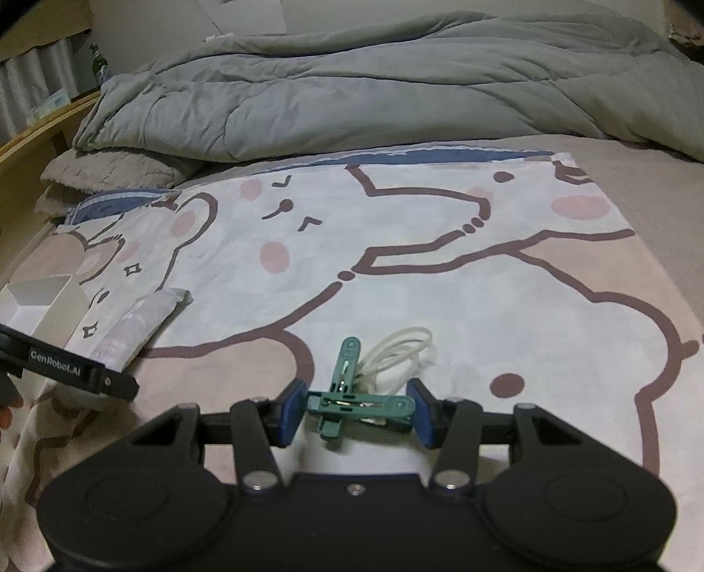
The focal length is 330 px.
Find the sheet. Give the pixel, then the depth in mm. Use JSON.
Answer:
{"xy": [440, 229], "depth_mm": 284}

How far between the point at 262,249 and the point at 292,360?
0.470 feet

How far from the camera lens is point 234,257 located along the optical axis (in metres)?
0.31

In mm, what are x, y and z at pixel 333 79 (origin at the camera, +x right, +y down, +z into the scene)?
(-48, -417, 501)

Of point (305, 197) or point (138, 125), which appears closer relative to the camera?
point (305, 197)

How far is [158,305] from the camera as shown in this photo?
0.855 feet

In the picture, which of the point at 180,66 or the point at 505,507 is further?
the point at 180,66

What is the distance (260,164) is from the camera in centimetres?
55.1

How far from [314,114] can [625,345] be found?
54.9cm

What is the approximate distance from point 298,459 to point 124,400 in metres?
0.15

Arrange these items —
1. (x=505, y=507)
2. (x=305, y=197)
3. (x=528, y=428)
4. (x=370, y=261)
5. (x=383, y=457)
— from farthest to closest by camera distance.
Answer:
(x=305, y=197) → (x=370, y=261) → (x=383, y=457) → (x=528, y=428) → (x=505, y=507)

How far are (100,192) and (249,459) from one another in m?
0.72

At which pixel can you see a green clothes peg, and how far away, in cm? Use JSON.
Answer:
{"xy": [365, 406], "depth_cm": 12.7}

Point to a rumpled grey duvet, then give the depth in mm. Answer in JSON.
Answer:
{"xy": [373, 88], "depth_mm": 478}

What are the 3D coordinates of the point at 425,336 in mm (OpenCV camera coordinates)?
(42, 20, 206)

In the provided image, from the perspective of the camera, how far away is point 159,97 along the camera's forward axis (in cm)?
50.4

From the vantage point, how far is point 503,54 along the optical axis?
42.2 cm

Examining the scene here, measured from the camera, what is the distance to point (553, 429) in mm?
74

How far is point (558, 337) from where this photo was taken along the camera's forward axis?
17.9 centimetres

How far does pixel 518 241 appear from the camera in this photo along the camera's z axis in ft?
0.83
